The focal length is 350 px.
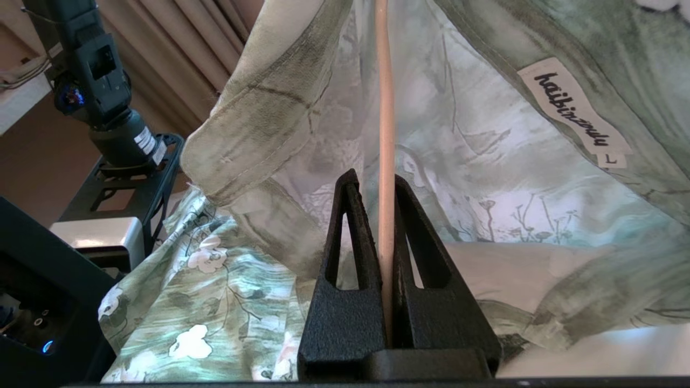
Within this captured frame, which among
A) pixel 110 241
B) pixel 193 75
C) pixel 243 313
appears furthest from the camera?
pixel 193 75

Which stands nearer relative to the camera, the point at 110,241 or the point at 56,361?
the point at 56,361

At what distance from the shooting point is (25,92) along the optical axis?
1.010 meters

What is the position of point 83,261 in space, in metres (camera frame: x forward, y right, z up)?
(0.402, -0.305, -0.075)

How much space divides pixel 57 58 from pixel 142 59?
1.077 metres

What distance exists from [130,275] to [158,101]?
137.4 centimetres

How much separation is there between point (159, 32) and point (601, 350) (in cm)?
149.9

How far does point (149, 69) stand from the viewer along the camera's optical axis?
1400mm

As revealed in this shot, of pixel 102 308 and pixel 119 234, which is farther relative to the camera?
pixel 119 234

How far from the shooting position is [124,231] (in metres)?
0.495

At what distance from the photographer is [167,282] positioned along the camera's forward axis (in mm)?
388

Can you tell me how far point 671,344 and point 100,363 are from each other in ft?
1.764

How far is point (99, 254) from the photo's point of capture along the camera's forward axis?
481 millimetres

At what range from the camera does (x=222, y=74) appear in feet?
4.584

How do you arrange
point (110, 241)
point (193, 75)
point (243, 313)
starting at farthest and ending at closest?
1. point (193, 75)
2. point (110, 241)
3. point (243, 313)

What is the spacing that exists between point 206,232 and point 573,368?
37.7cm

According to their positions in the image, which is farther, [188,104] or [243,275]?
[188,104]

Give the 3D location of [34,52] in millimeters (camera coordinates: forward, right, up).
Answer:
(1277, -1147, 529)

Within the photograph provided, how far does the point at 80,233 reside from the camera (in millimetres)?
499

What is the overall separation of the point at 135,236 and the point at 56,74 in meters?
0.241

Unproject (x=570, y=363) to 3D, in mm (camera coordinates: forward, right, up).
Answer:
(219, 141, -105)

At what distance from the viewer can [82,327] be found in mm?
395

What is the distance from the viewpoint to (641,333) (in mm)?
213
